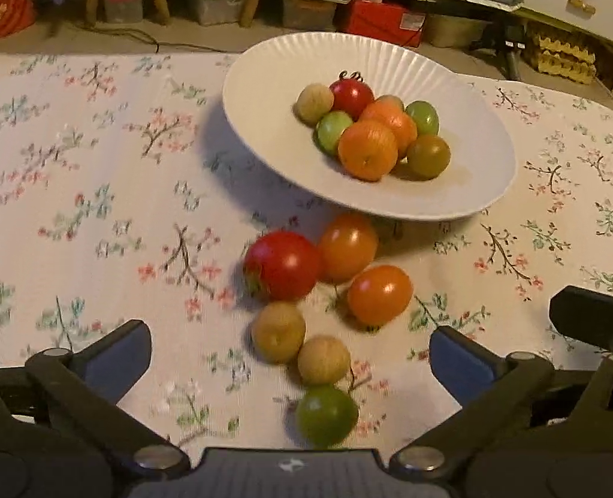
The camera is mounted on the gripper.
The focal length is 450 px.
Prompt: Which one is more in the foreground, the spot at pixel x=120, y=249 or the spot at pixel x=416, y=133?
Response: It looks like the spot at pixel x=120, y=249 is nearer.

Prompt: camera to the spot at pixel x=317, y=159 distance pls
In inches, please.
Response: Somewhere near 11.1 inches.

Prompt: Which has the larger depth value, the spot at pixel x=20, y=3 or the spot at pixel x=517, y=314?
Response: Looks like the spot at pixel x=20, y=3.

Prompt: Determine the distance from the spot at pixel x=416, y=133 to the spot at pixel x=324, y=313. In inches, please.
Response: It comes to 5.5 inches.

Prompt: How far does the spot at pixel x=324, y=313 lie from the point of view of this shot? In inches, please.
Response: Somewhere near 9.3 inches.

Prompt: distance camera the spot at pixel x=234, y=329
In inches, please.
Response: The depth is 8.7 inches.

